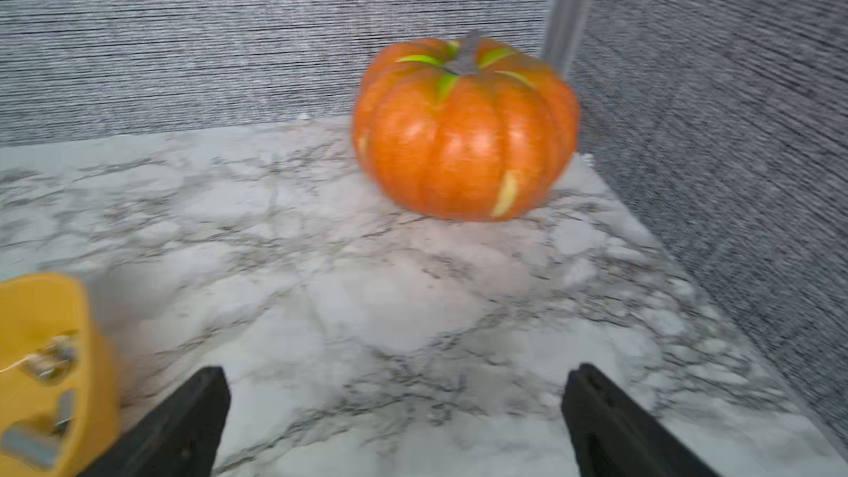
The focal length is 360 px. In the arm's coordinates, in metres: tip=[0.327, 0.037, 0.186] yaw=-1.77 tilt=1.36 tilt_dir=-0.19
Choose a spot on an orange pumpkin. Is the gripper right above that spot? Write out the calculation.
Orange pumpkin: at (461, 135)
Going straight down, the gripper lands: below the image
Offset right in the image ≈ 0.048 m
Offset up in the image ≈ 0.208 m
Image right, in the arm's axes = (cos(yaw), sin(yaw)) = (cos(-1.77), sin(-1.77)) = (-0.198, -0.980)
Image up, in the arm's axes = (-sin(yaw), cos(yaw)) = (0.980, -0.198)
Move = offset right * image right + offset up * image up = 0.048 * (-0.198, -0.980) + 0.208 * (0.980, -0.198) = (0.194, -0.088) m
New position = tip + move = (0.327, 0.037) + (0.194, -0.088) = (0.521, -0.051) m
Length of the move = sqrt(0.194^2 + (-0.088)^2) = 0.213 m
Lined up (within 0.02 m)? 0.213 >= 0.02, so no
